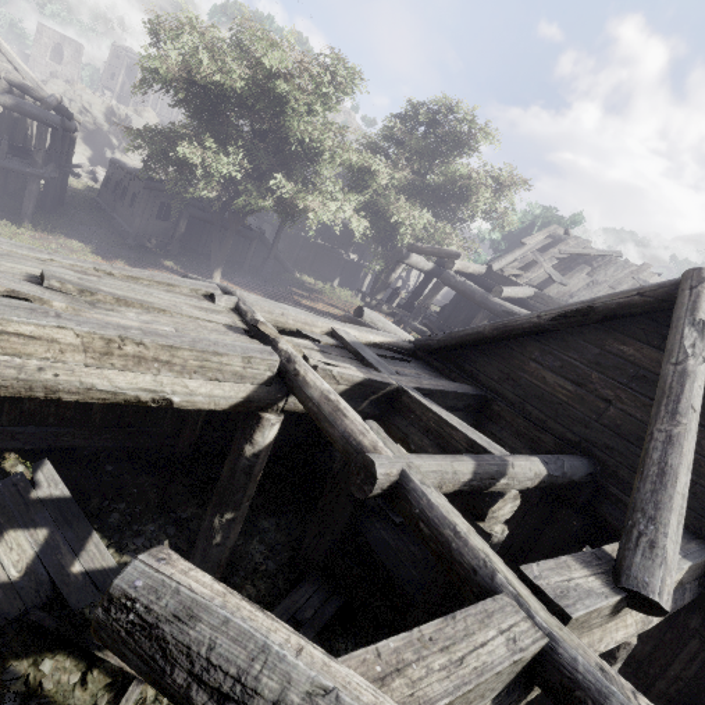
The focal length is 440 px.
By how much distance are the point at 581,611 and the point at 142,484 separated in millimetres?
7262

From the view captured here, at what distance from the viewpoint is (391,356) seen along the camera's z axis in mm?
9091

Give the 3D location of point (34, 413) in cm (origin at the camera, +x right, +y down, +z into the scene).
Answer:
(-509, 97, 704)

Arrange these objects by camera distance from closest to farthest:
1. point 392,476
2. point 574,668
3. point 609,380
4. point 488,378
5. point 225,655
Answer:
point 225,655 < point 574,668 < point 392,476 < point 609,380 < point 488,378

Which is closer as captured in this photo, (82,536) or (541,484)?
(541,484)

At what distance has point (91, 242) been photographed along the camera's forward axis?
20453 millimetres

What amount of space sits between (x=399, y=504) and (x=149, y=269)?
19.5 metres

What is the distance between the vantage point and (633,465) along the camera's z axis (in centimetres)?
676

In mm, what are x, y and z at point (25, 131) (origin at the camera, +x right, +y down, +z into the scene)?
(-17202, -11645, 23130)

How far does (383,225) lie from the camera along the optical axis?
22073mm

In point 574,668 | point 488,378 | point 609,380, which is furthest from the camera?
point 488,378

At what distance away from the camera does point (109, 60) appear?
60086 mm

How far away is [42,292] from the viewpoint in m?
4.77

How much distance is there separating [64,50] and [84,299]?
280 ft

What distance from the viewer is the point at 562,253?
1884cm

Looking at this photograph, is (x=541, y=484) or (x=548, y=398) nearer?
(x=541, y=484)

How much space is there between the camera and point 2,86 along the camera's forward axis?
61.8 ft

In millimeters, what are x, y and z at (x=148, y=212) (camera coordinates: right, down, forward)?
(-10802, -7427, 23312)

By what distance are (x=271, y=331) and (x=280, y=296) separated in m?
19.2

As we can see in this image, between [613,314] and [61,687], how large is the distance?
364 inches

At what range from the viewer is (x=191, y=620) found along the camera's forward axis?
1.81m

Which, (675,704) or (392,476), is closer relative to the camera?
(392,476)

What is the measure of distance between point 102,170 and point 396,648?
1747 inches
